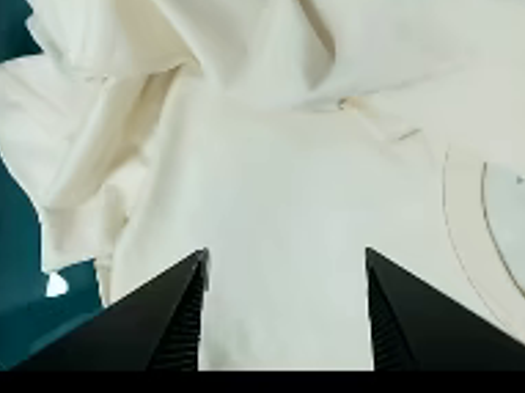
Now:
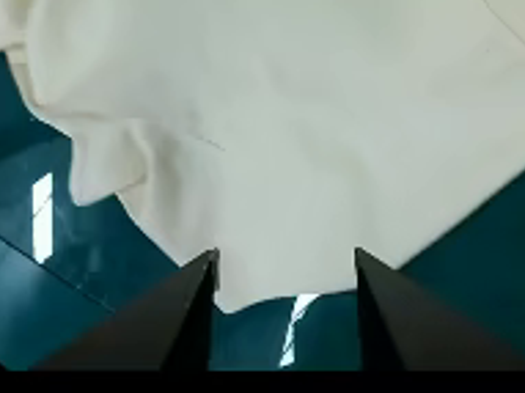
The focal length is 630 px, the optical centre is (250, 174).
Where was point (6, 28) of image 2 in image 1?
[108, 238]
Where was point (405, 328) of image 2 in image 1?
on the gripper
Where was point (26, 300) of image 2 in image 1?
out of view
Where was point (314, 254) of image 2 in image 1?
out of view
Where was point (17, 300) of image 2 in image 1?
out of view
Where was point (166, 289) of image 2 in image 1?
on the gripper
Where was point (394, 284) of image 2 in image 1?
on the gripper
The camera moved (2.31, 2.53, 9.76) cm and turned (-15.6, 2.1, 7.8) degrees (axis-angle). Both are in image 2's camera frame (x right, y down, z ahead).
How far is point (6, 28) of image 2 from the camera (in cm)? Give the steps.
In image 1: (108, 238)
Lens distortion: small
With the camera's turn undone = (108, 238) rotated by (15.6, -2.1, -7.8) degrees = (81, 86)
Parallax in x = 81 - 6 = 75 px
Pixels from centre = 81 - 250 = -169 px
Depth = (focal length * move right - pixels from centre * move ahead) / parallax = (630 * 2.31 - (-169) * 9.76) / 75 = (1455.3 - (-1649.44)) / 75 = 3104.74 / 75 = 41.4 cm
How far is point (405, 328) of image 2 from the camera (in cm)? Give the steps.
In image 1: it moves with the camera, so can't triangulate
Estimated depth ~ 11.9 cm
